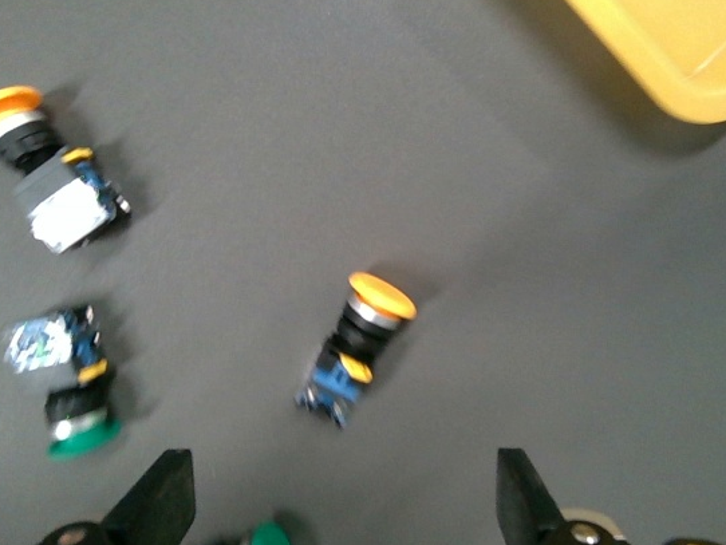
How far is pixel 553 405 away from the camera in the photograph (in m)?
0.307

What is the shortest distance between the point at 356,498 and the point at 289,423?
6.5 centimetres

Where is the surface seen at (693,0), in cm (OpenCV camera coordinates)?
(16.8, -13.9, 26.3)

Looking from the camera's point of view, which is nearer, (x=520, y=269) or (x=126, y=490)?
(x=520, y=269)

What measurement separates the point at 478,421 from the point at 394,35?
0.733 feet

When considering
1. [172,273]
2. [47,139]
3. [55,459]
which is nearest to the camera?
[47,139]

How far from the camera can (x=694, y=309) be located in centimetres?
29.5

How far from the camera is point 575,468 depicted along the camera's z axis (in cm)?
31.4

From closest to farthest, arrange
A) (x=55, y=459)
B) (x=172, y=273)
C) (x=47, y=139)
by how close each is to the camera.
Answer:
(x=47, y=139), (x=172, y=273), (x=55, y=459)

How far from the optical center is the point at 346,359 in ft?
0.881

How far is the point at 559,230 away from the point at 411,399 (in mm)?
129

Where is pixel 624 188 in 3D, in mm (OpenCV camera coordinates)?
(144, -46, 283)

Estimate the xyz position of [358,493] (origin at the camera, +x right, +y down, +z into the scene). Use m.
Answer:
(-0.003, 0.138, 0.320)

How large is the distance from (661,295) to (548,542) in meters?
0.239

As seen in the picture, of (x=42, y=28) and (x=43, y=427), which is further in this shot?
(x=43, y=427)

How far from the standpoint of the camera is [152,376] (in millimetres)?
308

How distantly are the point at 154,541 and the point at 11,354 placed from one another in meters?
0.209

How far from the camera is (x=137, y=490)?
124 mm

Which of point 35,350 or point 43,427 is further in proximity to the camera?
point 43,427

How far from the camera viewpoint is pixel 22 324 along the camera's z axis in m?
0.277

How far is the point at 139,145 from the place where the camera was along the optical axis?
285mm

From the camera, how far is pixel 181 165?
0.939ft

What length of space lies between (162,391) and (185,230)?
0.099 metres
